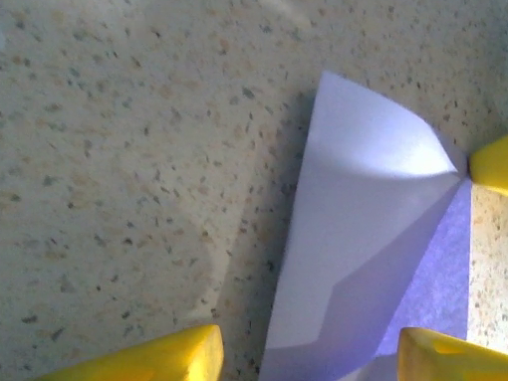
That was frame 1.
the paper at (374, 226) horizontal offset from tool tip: right 1.0 inches
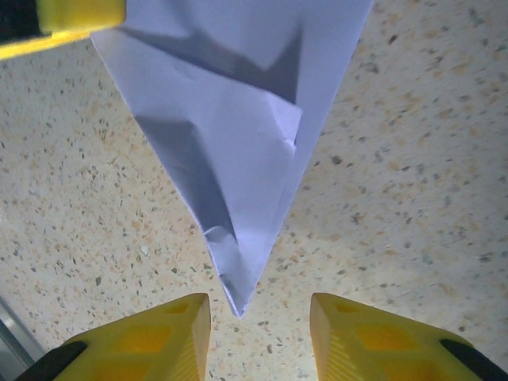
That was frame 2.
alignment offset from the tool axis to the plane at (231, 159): left 0.5 inches, up 1.0 inches
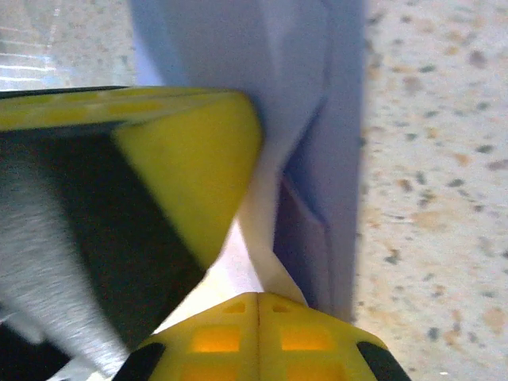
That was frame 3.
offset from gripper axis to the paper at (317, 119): right 0.5 inches, up 2.2 inches
